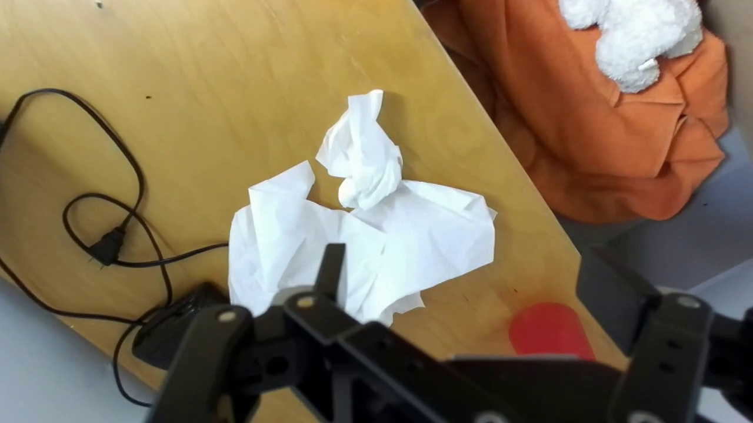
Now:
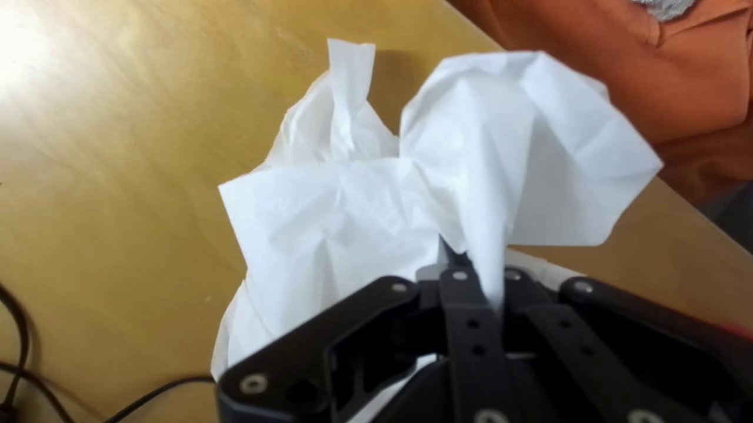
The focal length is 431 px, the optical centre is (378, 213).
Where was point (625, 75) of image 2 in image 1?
[587, 118]
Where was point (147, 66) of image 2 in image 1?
[264, 55]
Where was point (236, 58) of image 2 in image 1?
[321, 67]
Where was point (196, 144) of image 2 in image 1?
[280, 110]
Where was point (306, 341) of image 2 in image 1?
on the gripper
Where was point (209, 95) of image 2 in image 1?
[297, 83]
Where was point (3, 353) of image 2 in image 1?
[125, 198]
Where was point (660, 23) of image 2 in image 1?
[621, 92]
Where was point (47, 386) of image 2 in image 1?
[146, 224]
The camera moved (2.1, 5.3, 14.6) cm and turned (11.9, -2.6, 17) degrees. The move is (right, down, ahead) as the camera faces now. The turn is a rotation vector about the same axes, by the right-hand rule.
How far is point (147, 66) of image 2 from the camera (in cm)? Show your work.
Same point in image 1: (264, 55)
Lens distortion: small
Corrected for the turn = (264, 55) rotated by (-11.9, 2.6, -17) degrees = (263, 185)
Disparity in y = 185 − 66 = 119 px
Pixels from centre = 185 − 213 = -28 px
Depth = (focal length × move down − pixels from centre × move ahead) ÷ disparity = (431 × 5.3 − (-28) × 14.6) ÷ 119 = (2284.3 − (-408.8)) ÷ 119 = 2693.1 ÷ 119 = 22.6 cm
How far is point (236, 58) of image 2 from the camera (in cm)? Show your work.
Same point in image 1: (321, 67)
Lens distortion: small
Corrected for the turn = (321, 67) rotated by (-11.9, 2.6, -17) degrees = (317, 180)
Disparity in y = 180 − 58 = 122 px
Pixels from centre = 180 − 213 = -33 px
Depth = (focal length × move down − pixels from centre × move ahead) ÷ disparity = (431 × 5.3 − (-33) × 14.6) ÷ 122 = (2284.3 − (-481.8)) ÷ 122 = 2766.1 ÷ 122 = 22.7 cm
